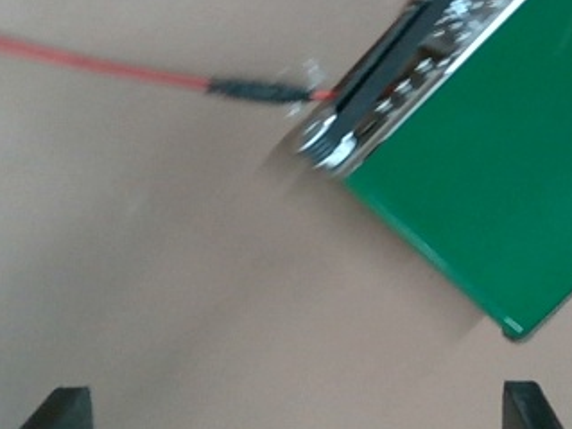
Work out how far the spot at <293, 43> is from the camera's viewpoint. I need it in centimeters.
39.4 cm.

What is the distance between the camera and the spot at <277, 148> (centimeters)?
41.6 cm.

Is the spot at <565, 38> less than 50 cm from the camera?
Yes.

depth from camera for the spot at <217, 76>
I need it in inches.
15.6 in.

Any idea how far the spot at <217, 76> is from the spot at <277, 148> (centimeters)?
5.5 cm.

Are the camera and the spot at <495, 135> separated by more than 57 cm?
No.

